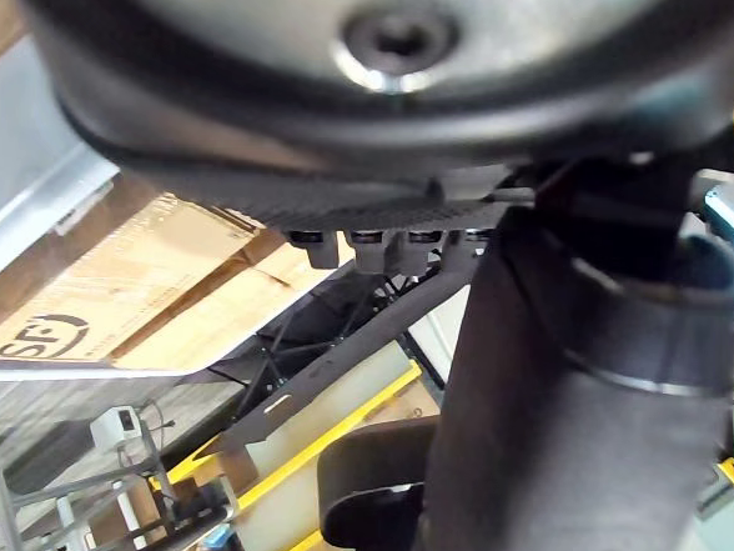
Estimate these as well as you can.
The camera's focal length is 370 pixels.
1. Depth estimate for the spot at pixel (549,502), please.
1.9 inches
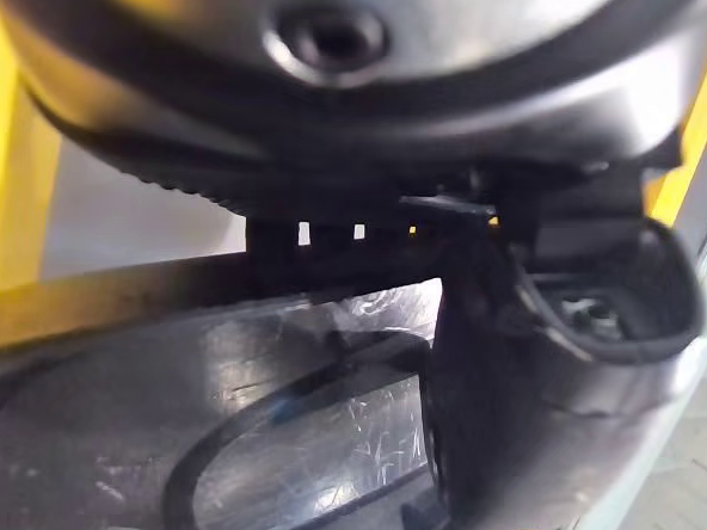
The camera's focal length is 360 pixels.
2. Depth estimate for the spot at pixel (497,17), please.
1.6 inches
